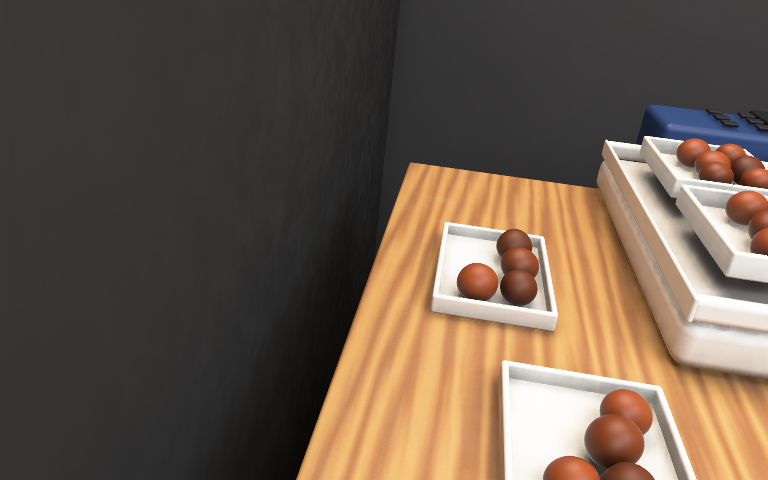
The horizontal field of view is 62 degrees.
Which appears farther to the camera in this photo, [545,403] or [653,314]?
[653,314]

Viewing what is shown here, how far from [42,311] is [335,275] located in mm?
860

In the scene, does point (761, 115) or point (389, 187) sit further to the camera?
point (389, 187)

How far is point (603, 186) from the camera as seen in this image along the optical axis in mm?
939

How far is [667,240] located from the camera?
714mm

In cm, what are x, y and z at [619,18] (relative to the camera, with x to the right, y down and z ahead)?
(52.7, -49.5, 144.2)

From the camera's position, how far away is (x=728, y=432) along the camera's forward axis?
509mm

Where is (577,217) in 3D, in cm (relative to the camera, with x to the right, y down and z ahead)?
(26.5, -3.1, 88.2)

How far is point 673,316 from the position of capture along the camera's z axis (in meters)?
0.590

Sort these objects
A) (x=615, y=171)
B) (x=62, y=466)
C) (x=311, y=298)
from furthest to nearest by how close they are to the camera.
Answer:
(x=311, y=298)
(x=615, y=171)
(x=62, y=466)

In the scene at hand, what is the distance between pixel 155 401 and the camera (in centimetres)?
45.4

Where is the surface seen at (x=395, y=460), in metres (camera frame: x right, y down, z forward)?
(0.008, 0.153, 0.448)

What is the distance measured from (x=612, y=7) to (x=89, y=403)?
1405 mm

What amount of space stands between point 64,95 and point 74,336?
0.409 ft

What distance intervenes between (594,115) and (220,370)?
48.24 inches

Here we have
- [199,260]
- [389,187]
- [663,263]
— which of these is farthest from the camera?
[389,187]

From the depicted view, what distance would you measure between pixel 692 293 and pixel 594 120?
3.511 feet

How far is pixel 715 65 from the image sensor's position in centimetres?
145.4

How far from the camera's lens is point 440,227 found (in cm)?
80.9

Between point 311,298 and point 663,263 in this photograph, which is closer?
point 663,263

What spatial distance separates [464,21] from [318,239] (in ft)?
2.596

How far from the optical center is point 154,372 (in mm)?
445

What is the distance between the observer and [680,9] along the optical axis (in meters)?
1.416
